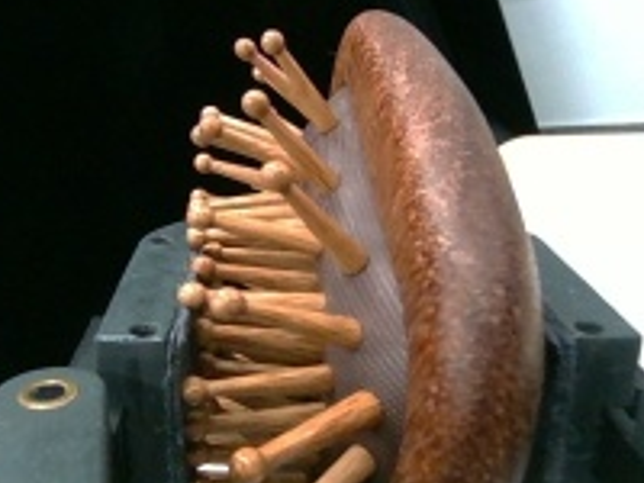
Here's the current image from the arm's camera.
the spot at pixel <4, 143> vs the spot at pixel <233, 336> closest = the spot at pixel <233, 336>
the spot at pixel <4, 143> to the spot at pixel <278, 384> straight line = 120.7 cm
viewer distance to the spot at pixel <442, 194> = 7.6 cm
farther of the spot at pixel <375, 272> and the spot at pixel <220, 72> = the spot at pixel <220, 72>
